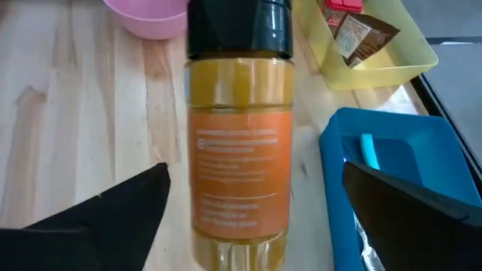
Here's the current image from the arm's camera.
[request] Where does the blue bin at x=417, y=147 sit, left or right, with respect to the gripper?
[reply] right
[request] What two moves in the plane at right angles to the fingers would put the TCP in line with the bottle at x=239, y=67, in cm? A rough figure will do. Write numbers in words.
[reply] one centimetre to the left, five centimetres up
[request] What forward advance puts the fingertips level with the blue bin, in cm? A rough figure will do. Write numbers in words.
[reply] twenty-seven centimetres
